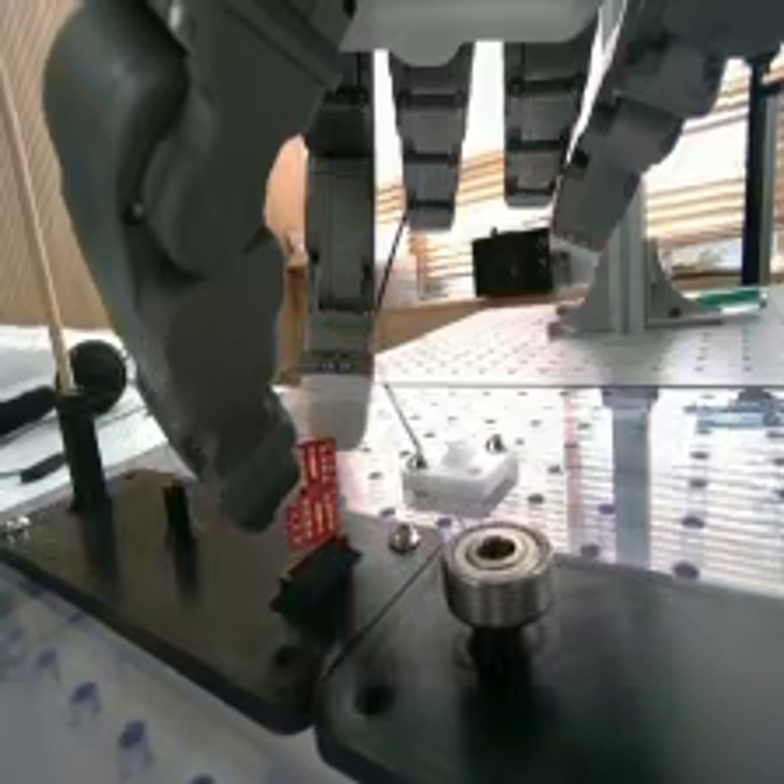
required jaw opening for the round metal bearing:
2.1 centimetres.
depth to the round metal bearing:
9.5 centimetres.
